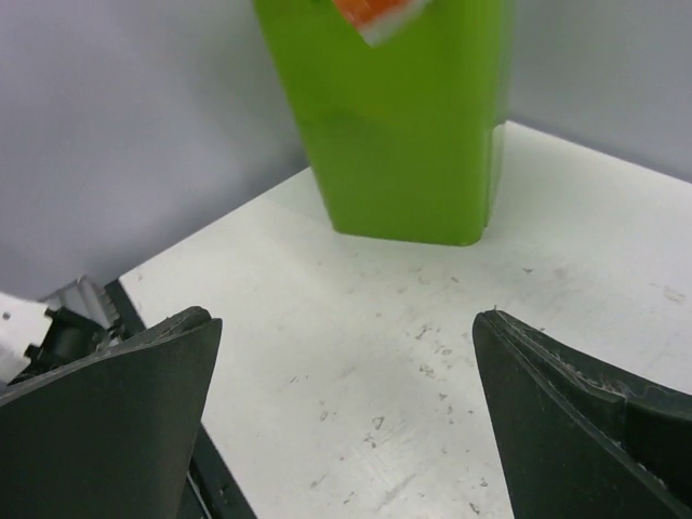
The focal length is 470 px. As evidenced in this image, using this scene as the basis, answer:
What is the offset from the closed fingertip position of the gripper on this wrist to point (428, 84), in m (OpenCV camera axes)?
(0.087, -0.199, 0.335)

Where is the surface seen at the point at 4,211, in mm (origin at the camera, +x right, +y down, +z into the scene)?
(-469, -66, 645)

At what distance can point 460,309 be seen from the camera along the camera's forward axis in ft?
1.871

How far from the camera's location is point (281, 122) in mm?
838

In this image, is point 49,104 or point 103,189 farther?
point 103,189

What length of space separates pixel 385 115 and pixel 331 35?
10.3 centimetres

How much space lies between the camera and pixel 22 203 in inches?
25.73

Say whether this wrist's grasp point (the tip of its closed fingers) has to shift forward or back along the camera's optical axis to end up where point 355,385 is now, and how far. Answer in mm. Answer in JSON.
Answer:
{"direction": "forward", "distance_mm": 375}

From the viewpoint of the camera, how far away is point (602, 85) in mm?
685

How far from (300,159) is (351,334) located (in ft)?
1.453

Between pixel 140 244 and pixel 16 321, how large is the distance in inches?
14.24

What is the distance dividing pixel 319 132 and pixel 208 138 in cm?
26.9

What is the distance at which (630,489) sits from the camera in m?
0.066

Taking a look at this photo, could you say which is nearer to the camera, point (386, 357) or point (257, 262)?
point (386, 357)

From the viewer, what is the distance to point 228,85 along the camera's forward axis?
0.747 meters

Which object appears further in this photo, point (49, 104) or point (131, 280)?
point (131, 280)

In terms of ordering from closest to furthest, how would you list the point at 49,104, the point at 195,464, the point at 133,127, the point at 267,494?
the point at 267,494
the point at 195,464
the point at 49,104
the point at 133,127

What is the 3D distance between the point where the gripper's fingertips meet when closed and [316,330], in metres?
0.451

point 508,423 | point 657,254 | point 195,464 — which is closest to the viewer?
point 508,423

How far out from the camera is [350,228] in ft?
2.304

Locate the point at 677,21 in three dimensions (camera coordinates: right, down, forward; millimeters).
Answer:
(408, -293, 562)

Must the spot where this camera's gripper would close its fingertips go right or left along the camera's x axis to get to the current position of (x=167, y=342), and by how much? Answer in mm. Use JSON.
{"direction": "left", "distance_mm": 41}

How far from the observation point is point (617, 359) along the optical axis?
0.484m

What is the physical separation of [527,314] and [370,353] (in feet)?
0.622

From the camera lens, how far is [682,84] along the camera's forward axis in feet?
1.957

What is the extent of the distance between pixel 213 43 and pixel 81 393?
72.9 centimetres

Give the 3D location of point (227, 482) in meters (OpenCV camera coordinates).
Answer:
(-0.119, 0.225, 0.473)
